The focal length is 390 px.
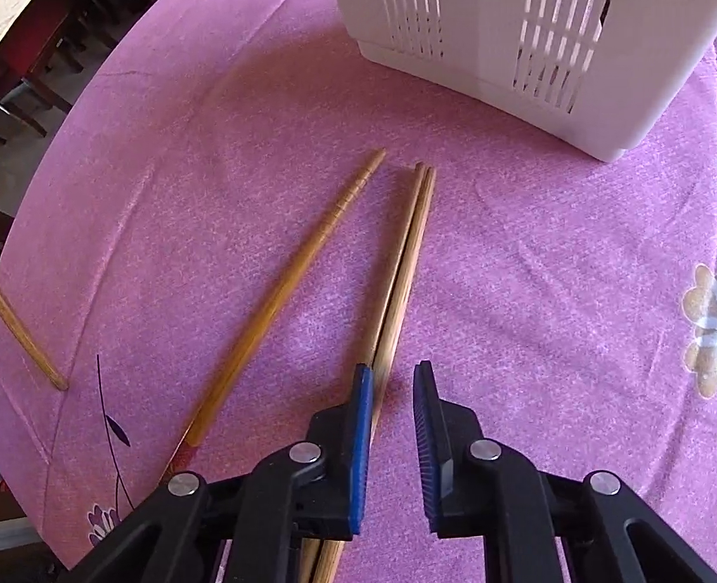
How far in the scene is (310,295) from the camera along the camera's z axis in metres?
0.147

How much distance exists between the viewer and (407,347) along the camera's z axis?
0.136 metres

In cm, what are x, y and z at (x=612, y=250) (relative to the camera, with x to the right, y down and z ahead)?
(9.6, -1.5, 12.5)

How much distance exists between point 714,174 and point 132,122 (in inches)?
12.56

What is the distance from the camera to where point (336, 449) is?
0.084 meters

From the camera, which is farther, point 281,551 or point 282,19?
point 282,19

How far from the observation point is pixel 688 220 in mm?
118

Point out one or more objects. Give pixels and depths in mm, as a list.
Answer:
- round table (580, 259): 128 mm

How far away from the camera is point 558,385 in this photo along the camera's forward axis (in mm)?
121

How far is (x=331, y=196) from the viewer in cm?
15.4

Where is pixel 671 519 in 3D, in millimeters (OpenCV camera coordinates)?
(121, 92, 97)

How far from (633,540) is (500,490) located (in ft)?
0.099

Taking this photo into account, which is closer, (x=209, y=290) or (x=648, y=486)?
(x=648, y=486)

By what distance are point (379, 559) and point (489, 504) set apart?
0.274ft

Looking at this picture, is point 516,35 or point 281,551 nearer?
point 281,551

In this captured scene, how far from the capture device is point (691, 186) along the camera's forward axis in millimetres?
120

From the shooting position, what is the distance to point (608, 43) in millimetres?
77

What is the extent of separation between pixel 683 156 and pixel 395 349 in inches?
6.15
